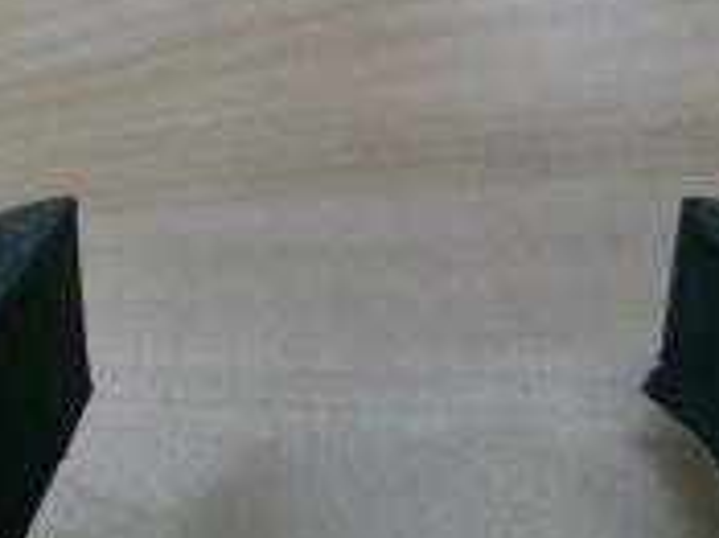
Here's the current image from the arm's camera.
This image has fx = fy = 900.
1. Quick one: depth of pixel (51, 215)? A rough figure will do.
9 cm
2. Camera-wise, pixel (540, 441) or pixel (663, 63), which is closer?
pixel (540, 441)
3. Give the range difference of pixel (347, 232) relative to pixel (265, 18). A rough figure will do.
-3 cm
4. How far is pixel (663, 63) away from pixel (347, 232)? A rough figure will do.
6 cm
